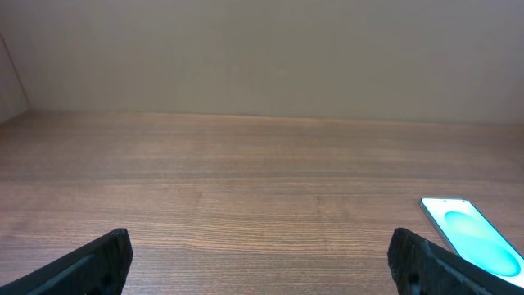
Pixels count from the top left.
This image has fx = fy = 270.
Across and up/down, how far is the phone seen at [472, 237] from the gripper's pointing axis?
25.3 centimetres right, 16.4 centimetres down.
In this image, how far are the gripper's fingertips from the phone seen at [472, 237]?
34.5 centimetres.
